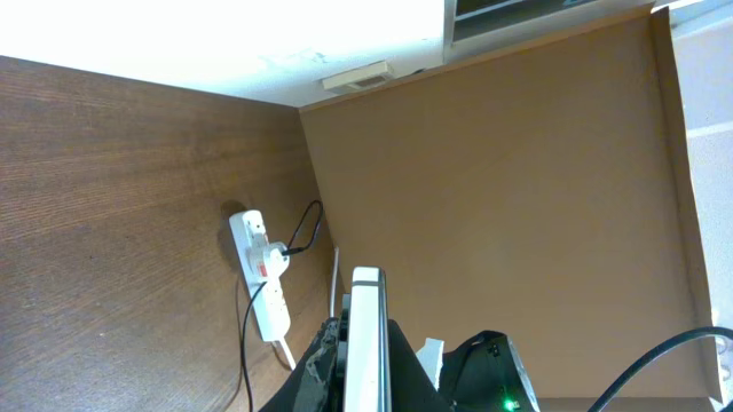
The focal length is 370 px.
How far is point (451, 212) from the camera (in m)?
0.887
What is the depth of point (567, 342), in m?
0.869
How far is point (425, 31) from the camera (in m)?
0.538
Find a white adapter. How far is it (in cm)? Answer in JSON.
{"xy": [263, 261], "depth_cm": 53.6}
